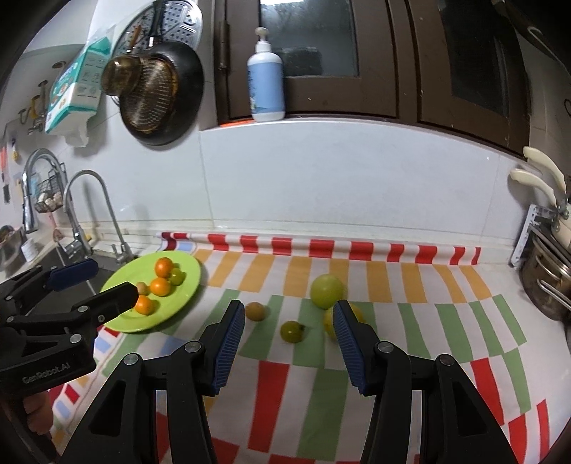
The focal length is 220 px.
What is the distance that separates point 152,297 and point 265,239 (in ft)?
0.77

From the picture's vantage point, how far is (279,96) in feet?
1.03

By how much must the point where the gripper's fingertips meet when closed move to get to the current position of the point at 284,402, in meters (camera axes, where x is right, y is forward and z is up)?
(-0.006, 0.060, -0.128)

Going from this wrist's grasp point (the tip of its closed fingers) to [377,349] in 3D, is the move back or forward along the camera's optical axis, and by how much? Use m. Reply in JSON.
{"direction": "back", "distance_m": 0.057}

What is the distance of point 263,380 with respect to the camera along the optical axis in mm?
213

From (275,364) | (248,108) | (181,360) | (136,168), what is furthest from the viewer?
(136,168)

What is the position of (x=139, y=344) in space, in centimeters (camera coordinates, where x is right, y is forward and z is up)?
(-21.5, 24.0, -14.2)

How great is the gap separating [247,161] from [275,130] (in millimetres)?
76

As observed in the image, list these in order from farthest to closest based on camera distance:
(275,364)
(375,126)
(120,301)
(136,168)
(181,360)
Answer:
(136,168) → (375,126) → (275,364) → (120,301) → (181,360)

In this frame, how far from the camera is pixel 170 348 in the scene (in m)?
0.24

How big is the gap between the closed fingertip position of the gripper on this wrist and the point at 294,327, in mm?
138

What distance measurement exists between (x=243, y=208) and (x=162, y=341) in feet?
0.93

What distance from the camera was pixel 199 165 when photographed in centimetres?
38.6

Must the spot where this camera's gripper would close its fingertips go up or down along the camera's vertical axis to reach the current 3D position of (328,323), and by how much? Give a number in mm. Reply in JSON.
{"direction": "down", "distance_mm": 55}

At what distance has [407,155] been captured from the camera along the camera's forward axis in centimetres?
31.0

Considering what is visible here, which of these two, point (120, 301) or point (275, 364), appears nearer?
point (120, 301)

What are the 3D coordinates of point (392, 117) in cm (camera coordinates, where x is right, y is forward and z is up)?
(19.8, 33.6, 24.6)

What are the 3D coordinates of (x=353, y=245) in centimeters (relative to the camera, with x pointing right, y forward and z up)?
(11.7, 38.5, 0.1)

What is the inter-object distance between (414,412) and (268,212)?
1.298 ft

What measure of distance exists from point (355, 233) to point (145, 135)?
463mm

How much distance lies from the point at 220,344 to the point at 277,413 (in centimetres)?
16.6

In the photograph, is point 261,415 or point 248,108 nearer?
point 261,415

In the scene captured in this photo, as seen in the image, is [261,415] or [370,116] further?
[370,116]

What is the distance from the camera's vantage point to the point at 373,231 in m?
0.39

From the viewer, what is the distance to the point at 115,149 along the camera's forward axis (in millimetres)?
388

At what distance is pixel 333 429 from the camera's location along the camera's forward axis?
0.16 metres

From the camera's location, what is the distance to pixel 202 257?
43.2 cm
